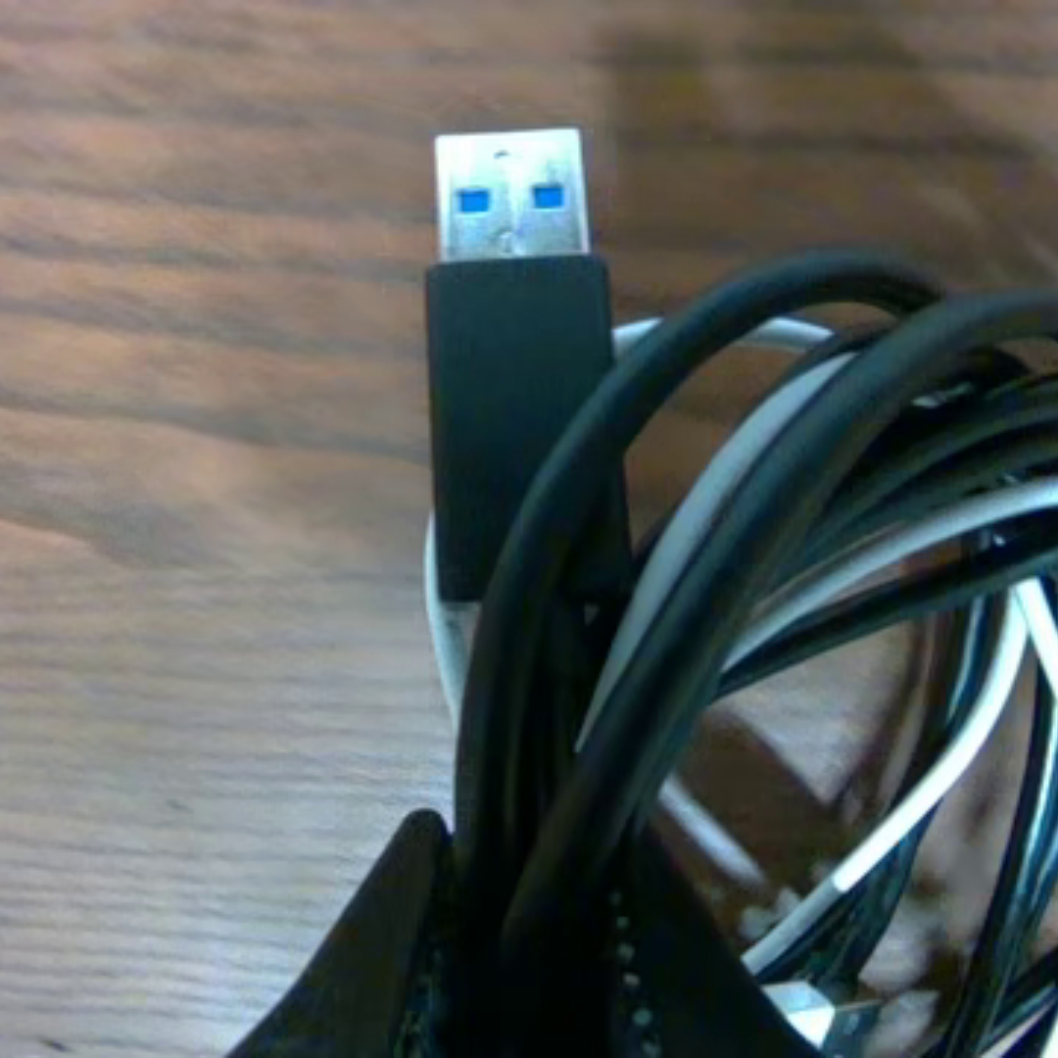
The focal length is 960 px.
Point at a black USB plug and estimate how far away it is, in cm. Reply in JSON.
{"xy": [518, 336], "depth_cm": 9.8}
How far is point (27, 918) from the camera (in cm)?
15.7
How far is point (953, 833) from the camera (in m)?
0.143
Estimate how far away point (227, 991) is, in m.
0.155
